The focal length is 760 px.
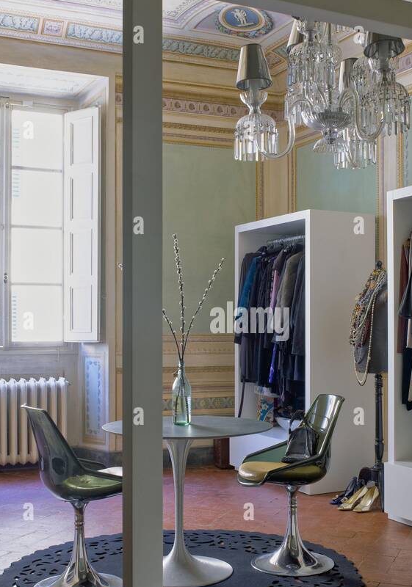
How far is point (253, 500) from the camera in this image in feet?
17.6

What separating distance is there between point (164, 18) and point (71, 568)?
4.55m

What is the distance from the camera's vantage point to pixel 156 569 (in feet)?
5.52

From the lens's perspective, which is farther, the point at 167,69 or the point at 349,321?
the point at 167,69

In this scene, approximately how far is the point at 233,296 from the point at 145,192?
5.41m

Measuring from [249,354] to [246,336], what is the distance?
6.7 inches

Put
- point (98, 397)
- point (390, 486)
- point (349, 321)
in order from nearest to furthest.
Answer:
point (390, 486) → point (349, 321) → point (98, 397)

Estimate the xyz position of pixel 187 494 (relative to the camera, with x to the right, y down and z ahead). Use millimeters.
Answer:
(-137, 1492, 5546)

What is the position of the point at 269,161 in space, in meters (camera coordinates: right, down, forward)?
(0.60, -1.21, 7.13)

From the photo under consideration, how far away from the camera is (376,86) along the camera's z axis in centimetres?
333

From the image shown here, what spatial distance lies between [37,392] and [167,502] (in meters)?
1.90

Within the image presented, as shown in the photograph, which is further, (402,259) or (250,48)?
(402,259)

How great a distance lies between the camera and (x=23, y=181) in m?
6.92

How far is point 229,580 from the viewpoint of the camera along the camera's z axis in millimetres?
3578

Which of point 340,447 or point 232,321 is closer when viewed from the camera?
point 340,447

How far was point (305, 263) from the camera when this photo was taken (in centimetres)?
554

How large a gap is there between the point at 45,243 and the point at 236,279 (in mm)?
1739

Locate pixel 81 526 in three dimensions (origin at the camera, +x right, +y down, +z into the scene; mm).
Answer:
(-576, 1082, 3477)

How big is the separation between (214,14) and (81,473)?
13.4ft

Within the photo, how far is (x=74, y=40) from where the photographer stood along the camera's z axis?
6524mm

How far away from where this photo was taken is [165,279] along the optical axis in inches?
266

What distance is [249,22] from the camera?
6.29 m

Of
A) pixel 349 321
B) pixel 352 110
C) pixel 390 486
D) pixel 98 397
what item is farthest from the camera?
pixel 98 397
